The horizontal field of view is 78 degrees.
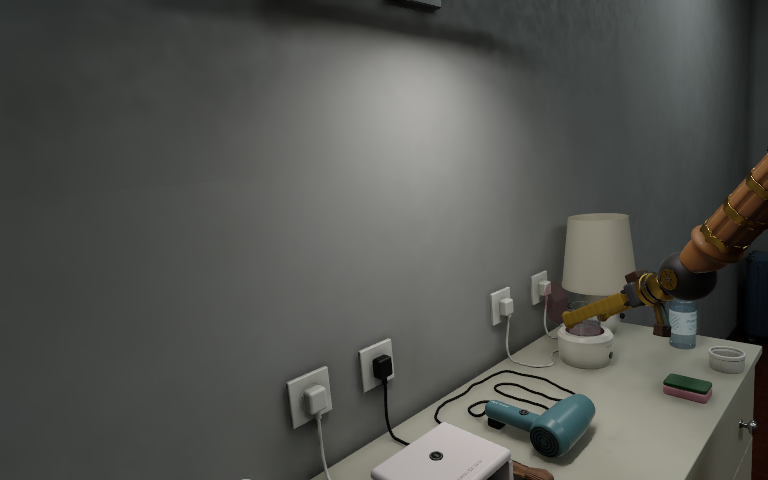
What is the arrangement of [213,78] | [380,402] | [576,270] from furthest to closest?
[576,270] > [380,402] > [213,78]

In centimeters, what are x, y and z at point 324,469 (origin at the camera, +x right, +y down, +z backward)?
(-10.5, 40.5, -83.5)

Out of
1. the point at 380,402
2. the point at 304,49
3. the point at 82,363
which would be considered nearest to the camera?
the point at 82,363

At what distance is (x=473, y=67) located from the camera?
110.8 cm

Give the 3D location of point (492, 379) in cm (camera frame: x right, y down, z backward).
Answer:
(26.5, 34.0, -115.4)

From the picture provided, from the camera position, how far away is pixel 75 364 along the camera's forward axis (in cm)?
58.8

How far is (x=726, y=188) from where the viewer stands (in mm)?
2892

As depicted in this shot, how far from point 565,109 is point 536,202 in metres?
0.32

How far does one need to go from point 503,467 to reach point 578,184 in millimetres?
1033

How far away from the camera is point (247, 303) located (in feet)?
2.44

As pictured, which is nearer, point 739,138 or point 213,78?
point 213,78

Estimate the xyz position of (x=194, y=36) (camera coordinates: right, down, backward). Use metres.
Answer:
(-0.267, -0.287, -0.667)

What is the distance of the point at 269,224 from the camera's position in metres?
0.76

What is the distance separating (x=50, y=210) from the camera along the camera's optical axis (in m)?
0.56

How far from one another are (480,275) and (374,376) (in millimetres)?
401

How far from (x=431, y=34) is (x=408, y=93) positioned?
0.15m

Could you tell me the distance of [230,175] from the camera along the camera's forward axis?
2.342ft

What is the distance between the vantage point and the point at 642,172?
1899 millimetres

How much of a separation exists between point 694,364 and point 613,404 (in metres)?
0.30

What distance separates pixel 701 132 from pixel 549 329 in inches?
68.68

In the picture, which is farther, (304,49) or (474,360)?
(474,360)

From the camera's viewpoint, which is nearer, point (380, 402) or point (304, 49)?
point (304, 49)

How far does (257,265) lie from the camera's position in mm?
752
